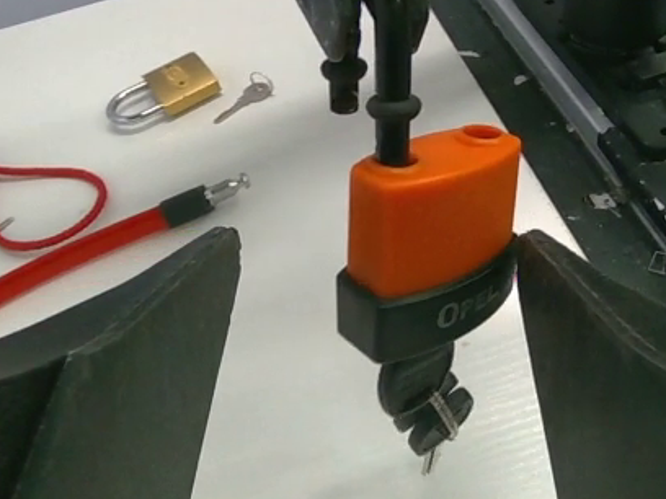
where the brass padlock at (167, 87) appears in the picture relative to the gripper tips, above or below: above
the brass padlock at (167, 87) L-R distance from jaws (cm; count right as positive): -14.3
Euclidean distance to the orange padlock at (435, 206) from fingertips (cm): 3.0
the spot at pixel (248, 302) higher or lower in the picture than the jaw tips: lower
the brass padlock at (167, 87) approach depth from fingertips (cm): 22.4
